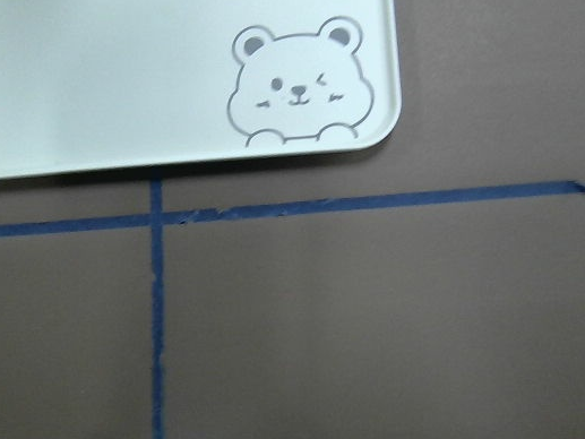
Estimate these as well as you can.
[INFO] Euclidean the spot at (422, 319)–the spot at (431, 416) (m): 0.07
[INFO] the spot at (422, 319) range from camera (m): 0.38
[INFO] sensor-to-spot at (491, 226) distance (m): 0.38
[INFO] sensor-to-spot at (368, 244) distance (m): 0.39
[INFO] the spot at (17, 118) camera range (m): 0.43
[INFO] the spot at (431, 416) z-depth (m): 0.37
